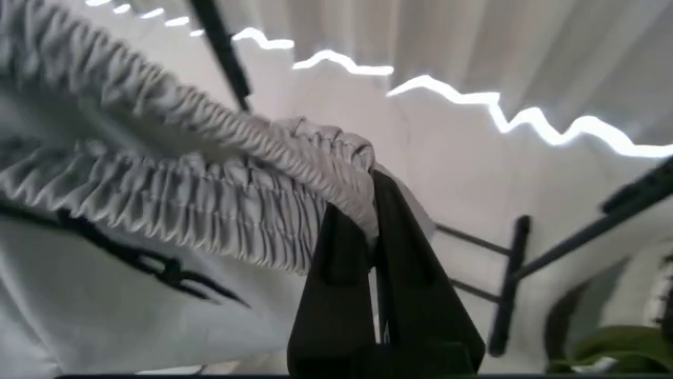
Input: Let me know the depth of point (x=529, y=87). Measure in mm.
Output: 1053 mm
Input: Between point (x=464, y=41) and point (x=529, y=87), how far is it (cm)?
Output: 25.0 cm
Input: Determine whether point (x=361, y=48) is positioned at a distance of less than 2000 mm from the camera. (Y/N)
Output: Y
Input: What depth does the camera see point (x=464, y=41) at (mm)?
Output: 1069 mm
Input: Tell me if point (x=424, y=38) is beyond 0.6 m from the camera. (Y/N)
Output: Y
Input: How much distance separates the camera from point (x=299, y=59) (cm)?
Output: 137.7 cm
